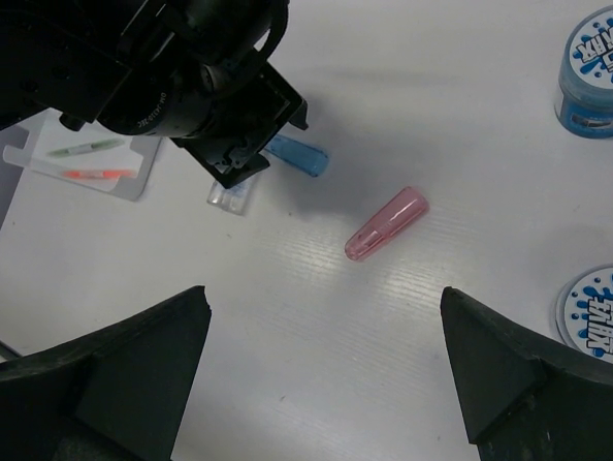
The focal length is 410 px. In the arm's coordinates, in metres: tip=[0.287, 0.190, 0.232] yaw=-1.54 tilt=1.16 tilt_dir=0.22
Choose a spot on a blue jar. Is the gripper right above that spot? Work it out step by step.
Blue jar: pixel (611, 61)
Going straight down, the gripper lands at: (438, 326)
Offset right in the picture ≈ 0.135 m
Offset up in the picture ≈ 0.161 m
Picture right, in the arm's axes = (cos(yaw), sin(yaw)) = (cos(-1.54), sin(-1.54)) = (0.031, -1.000)
Picture up, in the arm's axes = (-sin(yaw), cos(yaw)) = (1.000, 0.031)
Move = offset right × picture right + offset up × picture up = 0.135 × (0.031, -1.000) + 0.161 × (1.000, 0.031) = (0.165, -0.130) m
New position = tip + move = (0.287, 0.190) + (0.165, -0.130) = (0.452, 0.060) m
Length of the move = √(0.165² + (-0.130)²) = 0.210 m
Lined up (within 0.02 m)? 0.210 ≥ 0.02, so no
